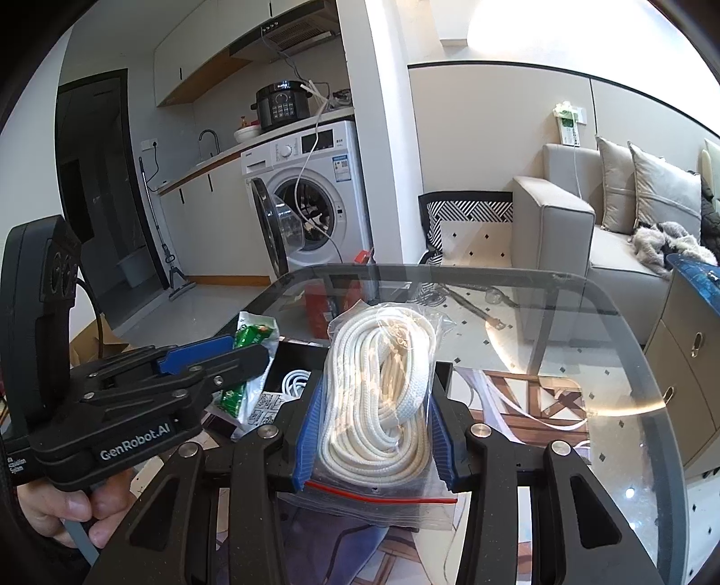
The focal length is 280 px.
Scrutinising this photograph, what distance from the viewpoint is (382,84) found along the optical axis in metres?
0.787

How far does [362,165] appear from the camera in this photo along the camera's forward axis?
3.338 ft

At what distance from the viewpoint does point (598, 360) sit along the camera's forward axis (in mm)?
262

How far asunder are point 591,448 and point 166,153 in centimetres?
271.7

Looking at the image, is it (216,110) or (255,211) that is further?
(216,110)

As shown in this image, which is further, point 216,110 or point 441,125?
point 216,110

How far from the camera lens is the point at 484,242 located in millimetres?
1486

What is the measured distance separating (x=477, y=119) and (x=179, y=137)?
2293 millimetres

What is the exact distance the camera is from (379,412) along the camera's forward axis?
3.99 inches

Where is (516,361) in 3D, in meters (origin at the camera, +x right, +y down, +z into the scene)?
(0.182, 0.063, 0.315)

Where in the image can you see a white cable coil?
(295, 380)

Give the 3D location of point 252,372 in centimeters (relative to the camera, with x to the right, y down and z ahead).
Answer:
(-6.8, 3.5, 14.3)

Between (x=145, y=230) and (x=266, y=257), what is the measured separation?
1.229m

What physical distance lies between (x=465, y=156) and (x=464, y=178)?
12.9cm

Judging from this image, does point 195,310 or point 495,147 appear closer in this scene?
point 495,147

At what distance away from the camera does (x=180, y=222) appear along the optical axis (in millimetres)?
1634

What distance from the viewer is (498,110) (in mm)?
1041

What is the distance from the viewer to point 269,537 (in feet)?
0.127
